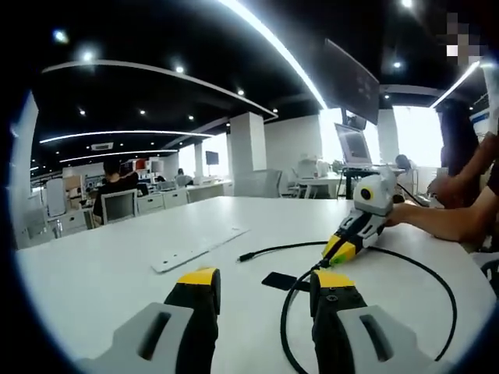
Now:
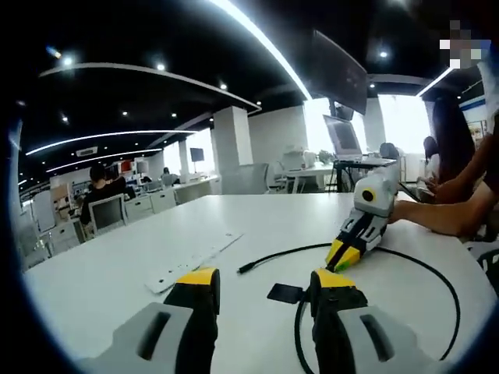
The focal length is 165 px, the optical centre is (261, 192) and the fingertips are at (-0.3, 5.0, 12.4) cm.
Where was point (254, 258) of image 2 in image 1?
[255, 250]
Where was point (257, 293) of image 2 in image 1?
[253, 279]
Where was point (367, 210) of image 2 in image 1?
[366, 210]
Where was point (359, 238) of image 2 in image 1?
[356, 235]
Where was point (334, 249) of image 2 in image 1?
[331, 244]
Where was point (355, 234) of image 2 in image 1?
[353, 231]
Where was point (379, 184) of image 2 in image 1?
[377, 183]
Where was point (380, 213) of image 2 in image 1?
[377, 212]
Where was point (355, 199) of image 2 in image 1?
[355, 198]
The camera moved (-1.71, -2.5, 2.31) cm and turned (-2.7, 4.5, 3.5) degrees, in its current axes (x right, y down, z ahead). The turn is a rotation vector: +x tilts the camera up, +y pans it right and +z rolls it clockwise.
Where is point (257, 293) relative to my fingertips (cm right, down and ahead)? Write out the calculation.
In image 1: (253, 279)
Lens distortion: too large to triangulate
Depth by eye ≈ 21.3 cm
Right of the camera ≈ -0.6 cm
Down from the camera ≈ 15.0 cm
Offset = (right, down, depth) - fingertips = (-0.6, 15.0, 21.3) - (-0.3, 5.0, 12.4) = (-0.3, 10.0, 8.9) cm
Between the fingers? no
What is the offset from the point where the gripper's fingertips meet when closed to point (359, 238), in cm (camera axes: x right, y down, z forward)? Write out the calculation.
In image 1: (356, 235)
Lens distortion: too large to triangulate
Depth by eye ≈ 23.2 cm
Right of the camera ≈ 16.3 cm
Down from the camera ≈ 7.7 cm
Offset = (right, down, depth) - fingertips = (16.3, 7.7, 23.2) - (-0.3, 5.0, 12.4) = (16.6, 2.7, 10.8) cm
Between the fingers? no
